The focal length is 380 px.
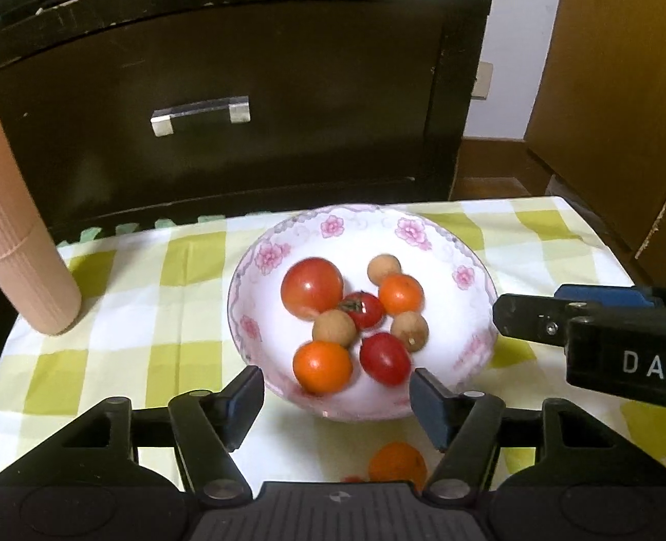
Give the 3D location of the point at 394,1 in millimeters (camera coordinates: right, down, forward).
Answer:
(54, -242, 280)

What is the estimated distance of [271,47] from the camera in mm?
295

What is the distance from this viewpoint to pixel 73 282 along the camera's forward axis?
26.9cm

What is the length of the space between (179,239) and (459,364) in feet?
0.851

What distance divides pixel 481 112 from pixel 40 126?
0.876 m

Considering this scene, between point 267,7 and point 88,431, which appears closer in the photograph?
point 88,431

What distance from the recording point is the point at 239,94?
322 mm

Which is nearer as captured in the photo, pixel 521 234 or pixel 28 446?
pixel 28 446

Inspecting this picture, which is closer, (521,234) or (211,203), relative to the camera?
(521,234)

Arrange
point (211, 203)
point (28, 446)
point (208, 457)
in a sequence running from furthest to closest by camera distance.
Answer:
point (211, 203), point (28, 446), point (208, 457)

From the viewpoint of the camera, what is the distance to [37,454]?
0.057m

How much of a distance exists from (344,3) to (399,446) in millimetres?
341

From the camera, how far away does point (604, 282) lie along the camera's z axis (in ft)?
0.968

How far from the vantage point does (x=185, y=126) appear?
0.316 meters

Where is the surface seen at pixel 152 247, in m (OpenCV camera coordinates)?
(-0.166, -0.022, 0.328)

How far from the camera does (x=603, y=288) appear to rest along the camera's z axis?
0.504 feet

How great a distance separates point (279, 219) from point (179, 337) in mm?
141

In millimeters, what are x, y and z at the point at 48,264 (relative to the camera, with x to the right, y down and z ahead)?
(-213, -7, 231)

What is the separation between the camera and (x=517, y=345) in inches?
10.36

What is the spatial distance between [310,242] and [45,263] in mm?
212

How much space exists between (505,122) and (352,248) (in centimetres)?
77.1

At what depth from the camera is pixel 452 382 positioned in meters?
0.215

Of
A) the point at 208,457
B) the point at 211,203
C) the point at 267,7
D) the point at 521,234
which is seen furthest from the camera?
the point at 211,203
